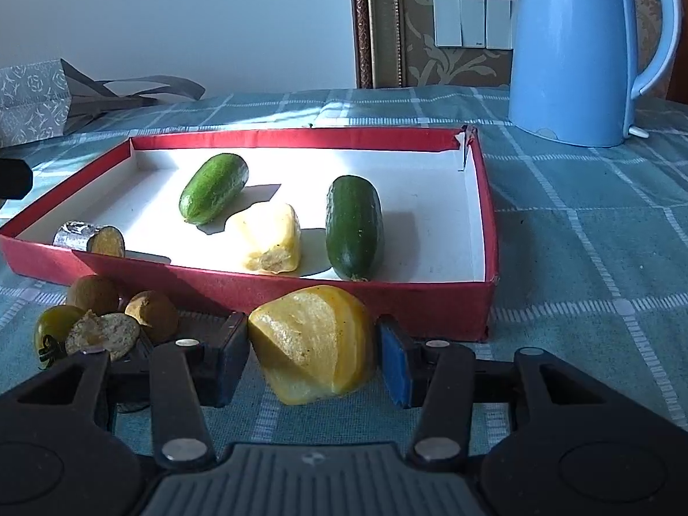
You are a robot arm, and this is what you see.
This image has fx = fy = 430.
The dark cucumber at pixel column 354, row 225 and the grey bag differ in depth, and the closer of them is the dark cucumber.
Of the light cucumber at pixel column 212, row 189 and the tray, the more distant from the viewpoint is the light cucumber.
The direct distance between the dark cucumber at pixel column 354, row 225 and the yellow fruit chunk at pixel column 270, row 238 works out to 44 millimeters.
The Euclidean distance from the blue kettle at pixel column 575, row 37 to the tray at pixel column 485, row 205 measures 276 millimeters.
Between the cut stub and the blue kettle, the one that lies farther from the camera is the blue kettle.
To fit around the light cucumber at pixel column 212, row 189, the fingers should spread 33 millimeters.
